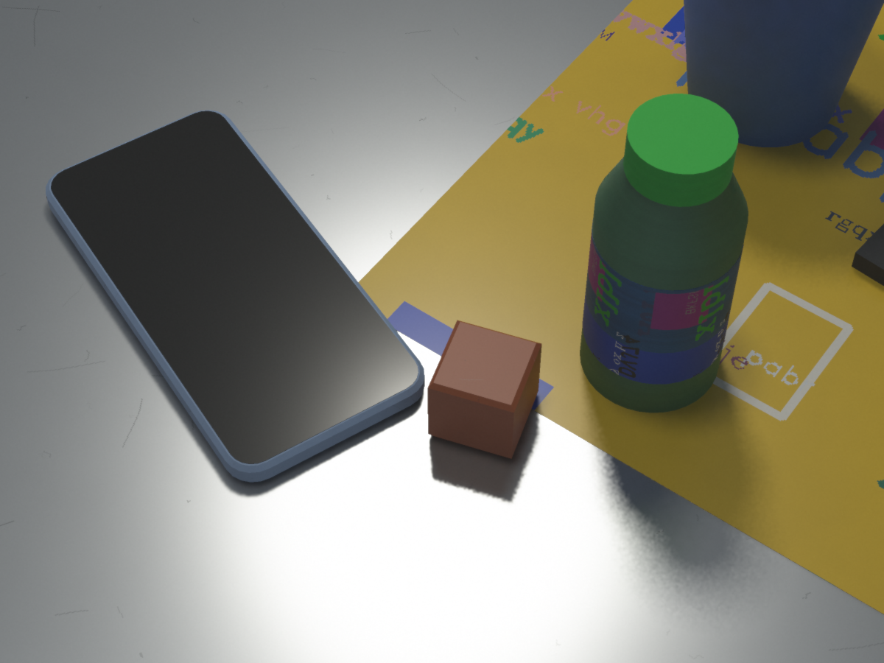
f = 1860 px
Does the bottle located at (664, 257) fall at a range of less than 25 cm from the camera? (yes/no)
no
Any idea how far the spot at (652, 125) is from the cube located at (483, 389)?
9.3 cm
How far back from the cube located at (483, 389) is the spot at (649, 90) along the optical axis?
11.2 cm
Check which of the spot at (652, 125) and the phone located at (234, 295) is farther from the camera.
the phone located at (234, 295)
